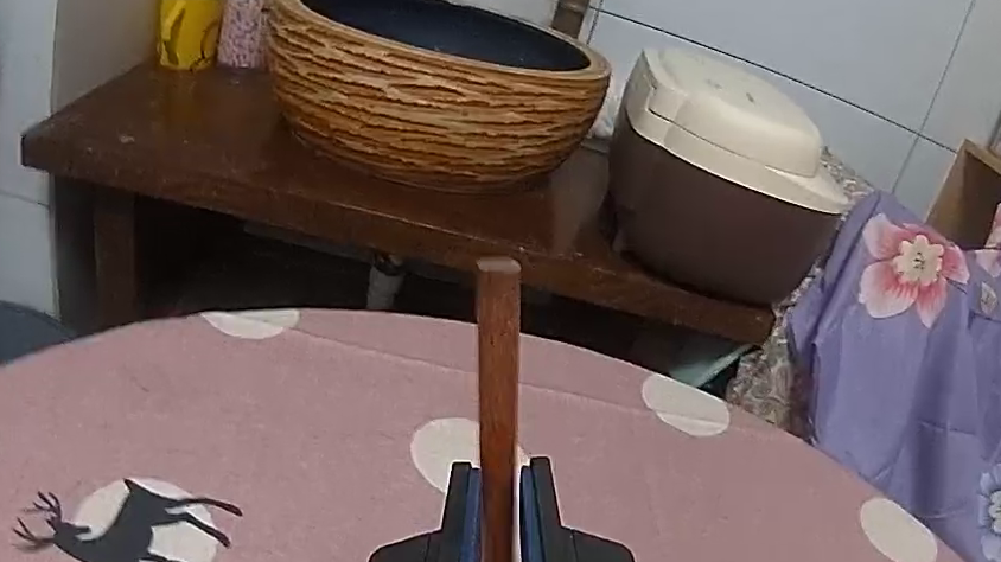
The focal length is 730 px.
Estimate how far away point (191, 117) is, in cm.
73.0
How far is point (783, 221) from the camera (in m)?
0.628
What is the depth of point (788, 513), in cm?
44.7
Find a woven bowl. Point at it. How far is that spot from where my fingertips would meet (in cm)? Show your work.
Where the fingertips would meet: at (499, 485), depth ≈ 13.1 cm
Woven bowl: at (390, 81), depth ≈ 62.8 cm
Forward = object depth - fingertip depth = 62.8 - 13.1 = 49.7 cm
Right of the fingertips ≈ -9.9 cm
Down from the fingertips ≈ -22.7 cm
Straight-line distance = √(forward² + right² + down²) = √(49.7² + (-9.9)² + (-22.7)²) = 55.5 cm
